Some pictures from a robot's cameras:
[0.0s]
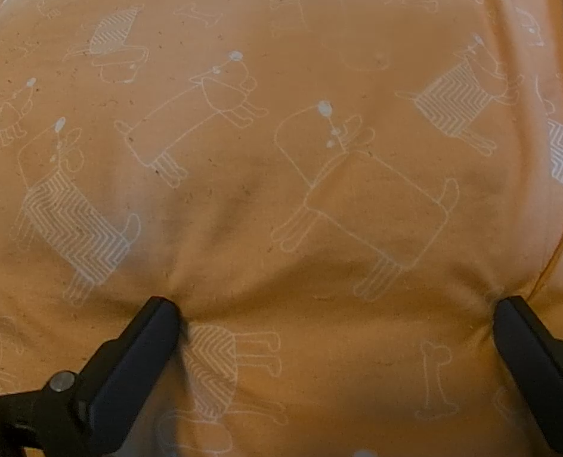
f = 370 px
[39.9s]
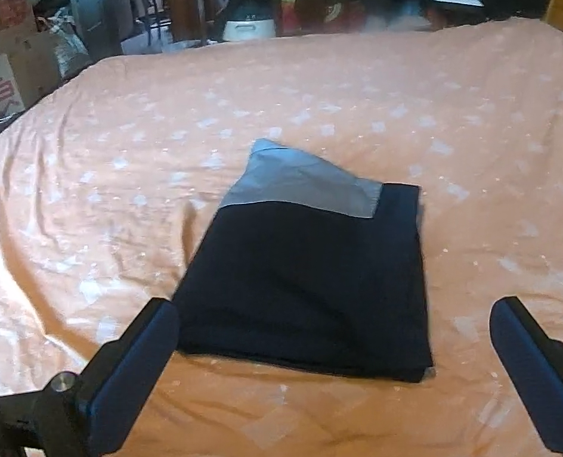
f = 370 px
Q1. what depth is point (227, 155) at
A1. 630 mm

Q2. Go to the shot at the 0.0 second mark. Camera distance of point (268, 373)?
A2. 96 mm

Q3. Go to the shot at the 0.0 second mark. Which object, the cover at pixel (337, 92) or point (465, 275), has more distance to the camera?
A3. The cover at pixel (337, 92)

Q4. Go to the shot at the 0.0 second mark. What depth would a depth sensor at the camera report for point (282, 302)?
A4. 102 mm

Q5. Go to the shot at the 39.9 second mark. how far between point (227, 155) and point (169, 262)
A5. 259 mm

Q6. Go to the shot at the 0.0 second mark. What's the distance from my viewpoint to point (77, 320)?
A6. 105 mm

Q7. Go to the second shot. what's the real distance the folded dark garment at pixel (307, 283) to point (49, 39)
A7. 2165 mm

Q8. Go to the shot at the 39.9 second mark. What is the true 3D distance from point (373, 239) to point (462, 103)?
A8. 463 mm

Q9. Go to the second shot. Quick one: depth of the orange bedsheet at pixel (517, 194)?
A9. 465 mm

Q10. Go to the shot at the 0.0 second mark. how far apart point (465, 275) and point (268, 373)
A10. 62 mm

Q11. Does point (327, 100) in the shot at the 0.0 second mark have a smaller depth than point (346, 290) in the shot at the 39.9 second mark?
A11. Yes

